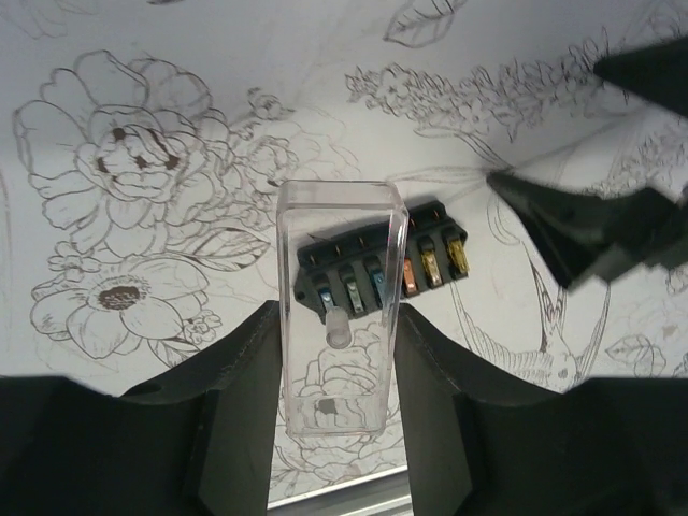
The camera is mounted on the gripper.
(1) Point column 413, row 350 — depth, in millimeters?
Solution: Its depth is about 107 mm.
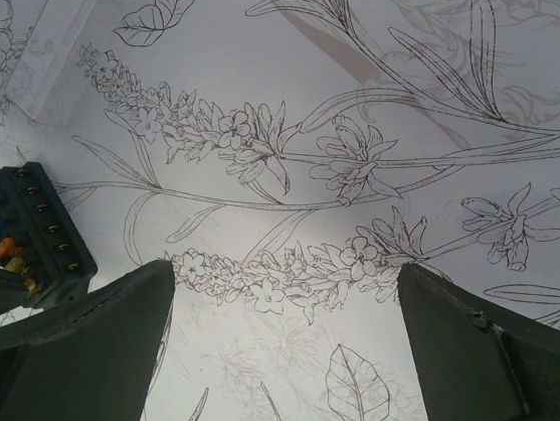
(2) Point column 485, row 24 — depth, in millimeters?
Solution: Its depth is about 181 mm.
